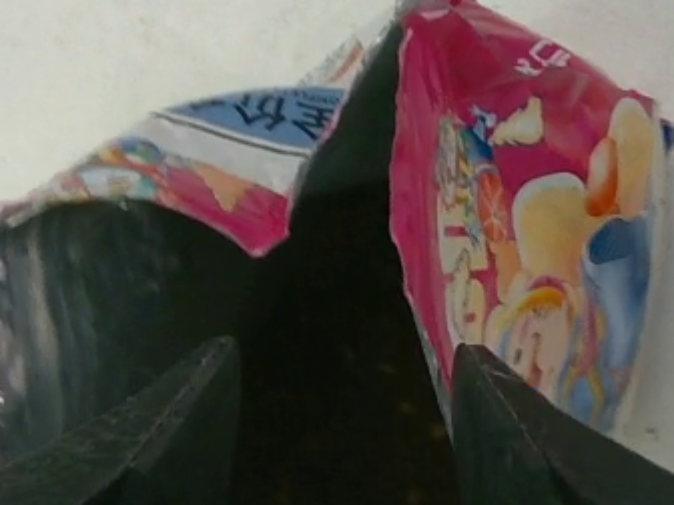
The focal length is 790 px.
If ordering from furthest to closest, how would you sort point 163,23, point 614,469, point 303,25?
1. point 163,23
2. point 303,25
3. point 614,469

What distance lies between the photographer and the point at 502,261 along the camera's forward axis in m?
0.204

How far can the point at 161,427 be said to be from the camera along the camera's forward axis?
0.317ft

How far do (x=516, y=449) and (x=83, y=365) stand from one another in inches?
4.81

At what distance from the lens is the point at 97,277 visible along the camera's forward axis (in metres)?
0.179

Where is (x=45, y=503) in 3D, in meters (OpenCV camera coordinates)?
(-0.026, 0.022, 0.070)

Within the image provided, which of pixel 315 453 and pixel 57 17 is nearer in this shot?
pixel 315 453

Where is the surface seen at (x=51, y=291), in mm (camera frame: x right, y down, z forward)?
(-64, 9, 179)

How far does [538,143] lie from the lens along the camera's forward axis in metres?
0.219

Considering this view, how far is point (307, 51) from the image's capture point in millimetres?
507

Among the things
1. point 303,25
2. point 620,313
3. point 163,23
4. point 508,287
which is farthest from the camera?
point 163,23

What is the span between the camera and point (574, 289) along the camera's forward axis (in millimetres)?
249

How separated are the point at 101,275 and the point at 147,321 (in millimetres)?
15

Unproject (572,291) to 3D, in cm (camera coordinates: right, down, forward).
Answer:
(7.5, 1.2, 24.8)

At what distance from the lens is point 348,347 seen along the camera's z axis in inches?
14.15

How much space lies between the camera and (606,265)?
0.889 feet

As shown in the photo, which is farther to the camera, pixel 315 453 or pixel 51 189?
pixel 315 453

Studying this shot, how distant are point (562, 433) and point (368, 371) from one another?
10.45 inches

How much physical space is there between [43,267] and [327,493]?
0.721ft

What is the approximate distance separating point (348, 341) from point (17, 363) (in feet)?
0.630

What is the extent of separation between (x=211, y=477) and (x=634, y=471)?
0.063 m

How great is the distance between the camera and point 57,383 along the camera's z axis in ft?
0.607

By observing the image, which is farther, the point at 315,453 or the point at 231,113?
the point at 315,453
